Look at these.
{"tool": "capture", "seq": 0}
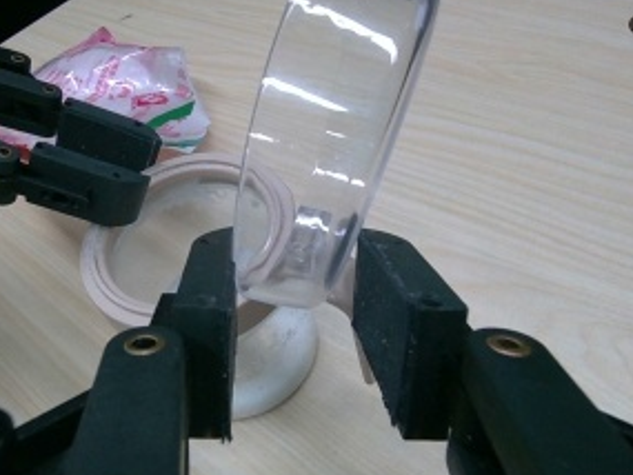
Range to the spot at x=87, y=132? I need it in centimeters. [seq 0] 18.6 centimeters.
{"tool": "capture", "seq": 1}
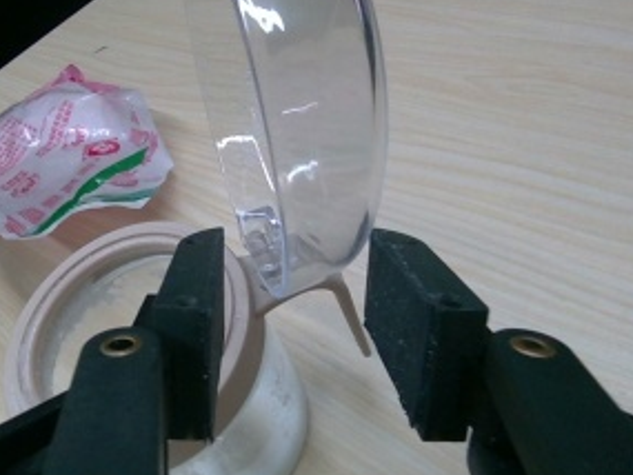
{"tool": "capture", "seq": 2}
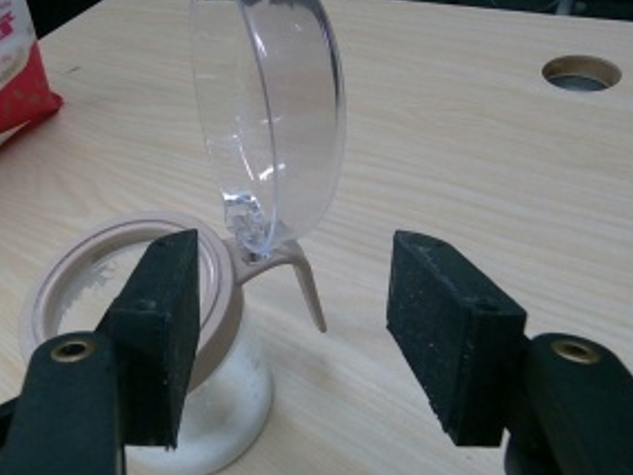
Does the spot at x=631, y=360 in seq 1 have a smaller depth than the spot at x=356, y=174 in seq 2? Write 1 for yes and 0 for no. 1
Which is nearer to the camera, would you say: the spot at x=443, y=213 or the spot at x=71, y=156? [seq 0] The spot at x=71, y=156.
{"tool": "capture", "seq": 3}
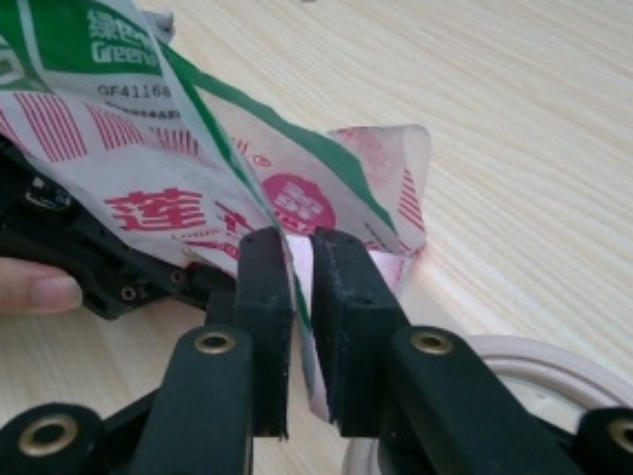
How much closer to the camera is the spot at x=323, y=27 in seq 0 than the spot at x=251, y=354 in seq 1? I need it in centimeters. 5.3 centimeters.
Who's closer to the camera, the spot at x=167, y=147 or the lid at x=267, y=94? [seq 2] The lid at x=267, y=94.
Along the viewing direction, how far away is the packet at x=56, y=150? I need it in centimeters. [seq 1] 29.0 centimeters.
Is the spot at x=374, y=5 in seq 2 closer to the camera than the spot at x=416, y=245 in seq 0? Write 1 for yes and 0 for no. 0
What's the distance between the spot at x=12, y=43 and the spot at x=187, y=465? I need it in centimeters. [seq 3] 10.1 centimeters.
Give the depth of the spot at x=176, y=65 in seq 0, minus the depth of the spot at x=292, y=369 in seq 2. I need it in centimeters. 6.7 centimeters.
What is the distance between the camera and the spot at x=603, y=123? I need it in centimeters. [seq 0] 31.2 centimeters.
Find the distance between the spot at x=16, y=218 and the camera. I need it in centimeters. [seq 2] 33.0 centimeters.
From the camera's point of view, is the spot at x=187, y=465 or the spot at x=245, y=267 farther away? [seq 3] The spot at x=245, y=267.
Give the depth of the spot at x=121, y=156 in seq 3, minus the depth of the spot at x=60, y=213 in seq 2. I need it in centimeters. -20.3 centimeters.
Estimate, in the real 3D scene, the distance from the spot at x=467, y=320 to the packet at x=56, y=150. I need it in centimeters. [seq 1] 29.4 centimeters.
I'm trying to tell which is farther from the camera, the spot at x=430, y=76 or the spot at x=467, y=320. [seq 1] The spot at x=430, y=76.
